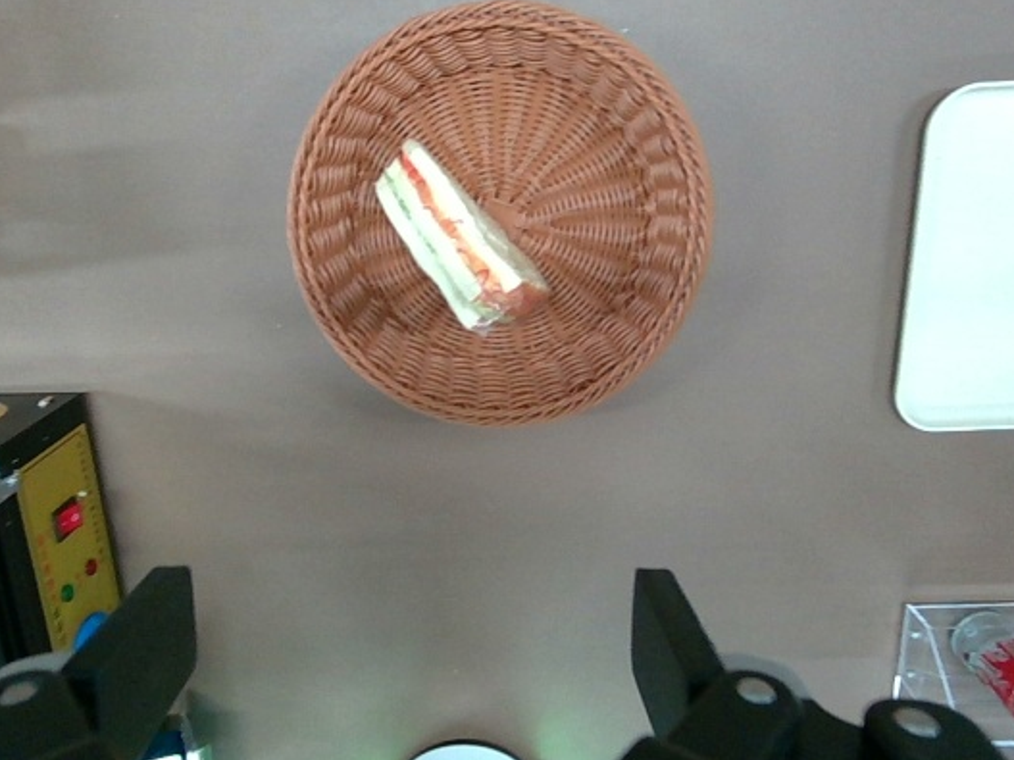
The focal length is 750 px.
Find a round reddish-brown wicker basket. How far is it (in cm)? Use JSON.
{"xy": [605, 120], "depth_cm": 53.2}
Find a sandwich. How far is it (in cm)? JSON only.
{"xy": [456, 235], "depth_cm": 48.7}
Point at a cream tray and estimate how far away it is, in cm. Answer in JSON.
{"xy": [1011, 256], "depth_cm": 56.0}
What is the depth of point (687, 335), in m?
0.587
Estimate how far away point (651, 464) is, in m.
0.618
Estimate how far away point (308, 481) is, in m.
0.632
